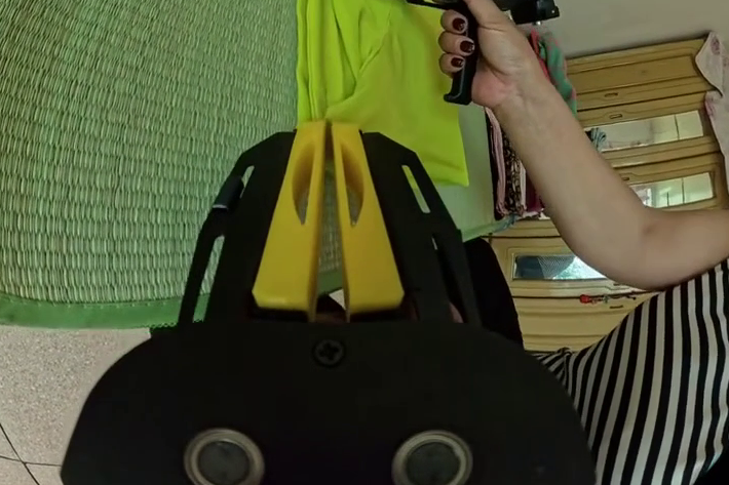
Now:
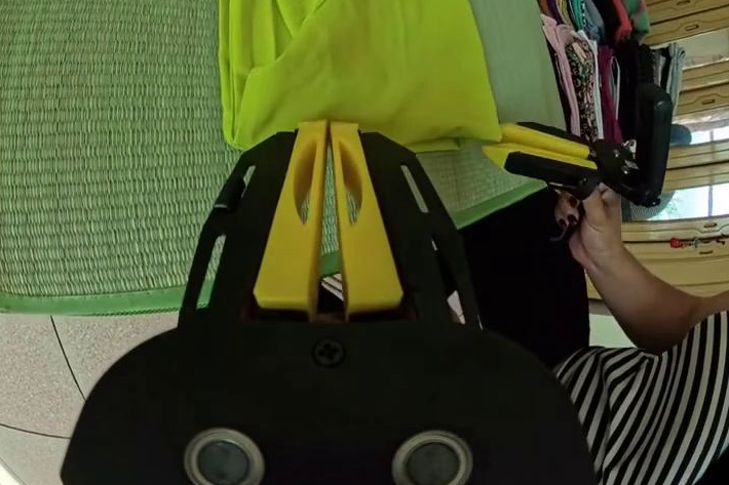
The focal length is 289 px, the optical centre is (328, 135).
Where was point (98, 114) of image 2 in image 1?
[185, 89]
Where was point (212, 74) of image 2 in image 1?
[288, 84]
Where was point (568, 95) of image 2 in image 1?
[497, 163]
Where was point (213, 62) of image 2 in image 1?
[289, 74]
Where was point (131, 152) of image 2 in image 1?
[214, 140]
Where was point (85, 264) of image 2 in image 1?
[140, 260]
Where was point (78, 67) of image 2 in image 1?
[171, 32]
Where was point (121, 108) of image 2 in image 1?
[210, 91]
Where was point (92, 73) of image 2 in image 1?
[185, 44]
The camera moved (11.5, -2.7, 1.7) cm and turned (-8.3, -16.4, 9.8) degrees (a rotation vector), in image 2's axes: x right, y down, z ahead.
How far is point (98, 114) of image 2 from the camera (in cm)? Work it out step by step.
In image 1: (185, 89)
Lens distortion: too large to triangulate
Depth ≈ 16.2 cm
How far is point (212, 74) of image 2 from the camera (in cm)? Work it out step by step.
In image 1: (288, 84)
Lens distortion: too large to triangulate
Depth ≈ 21.2 cm
